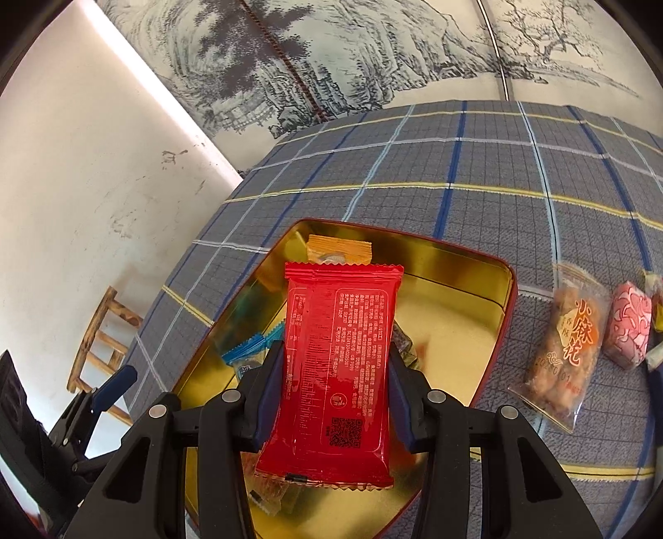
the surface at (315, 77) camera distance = 50.3 cm
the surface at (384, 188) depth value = 26.9 cm
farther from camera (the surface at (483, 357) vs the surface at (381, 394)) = The surface at (483, 357)
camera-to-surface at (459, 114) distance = 30.6 cm
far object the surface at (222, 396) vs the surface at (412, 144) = The surface at (412, 144)
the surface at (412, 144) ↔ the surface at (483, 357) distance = 29.1 cm
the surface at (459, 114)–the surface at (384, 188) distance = 22.1 cm
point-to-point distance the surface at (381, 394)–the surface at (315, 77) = 70.6 cm
